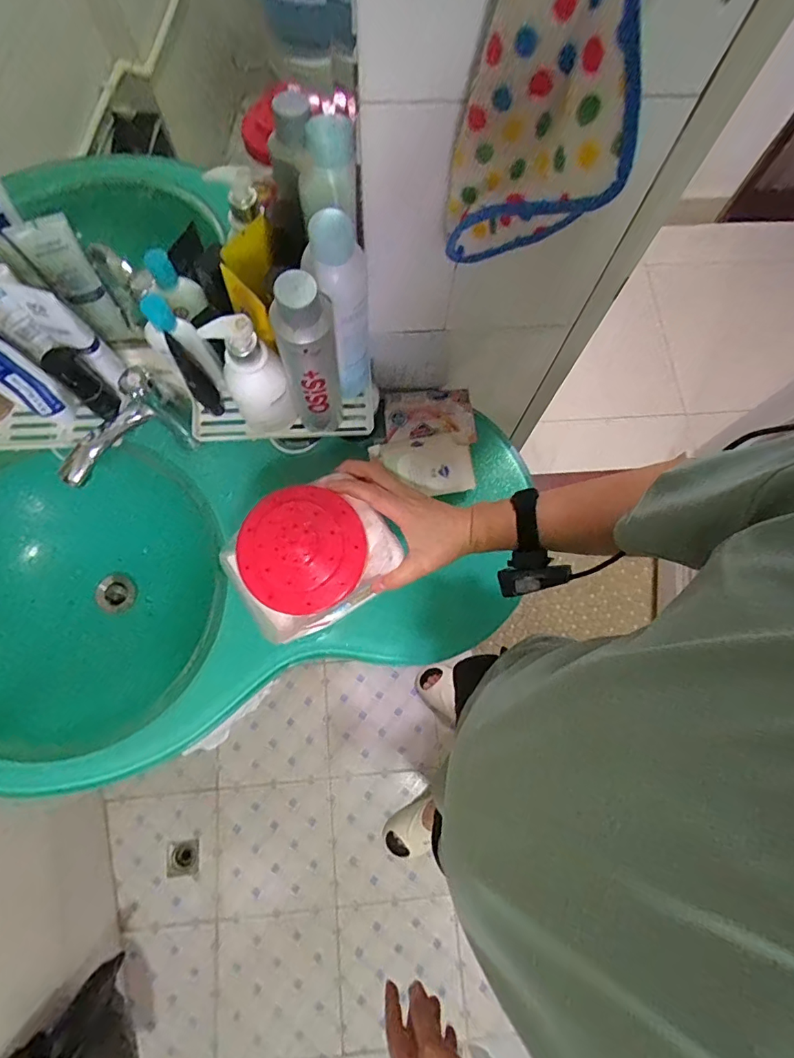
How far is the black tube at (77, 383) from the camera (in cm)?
54.3
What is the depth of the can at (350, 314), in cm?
48.8
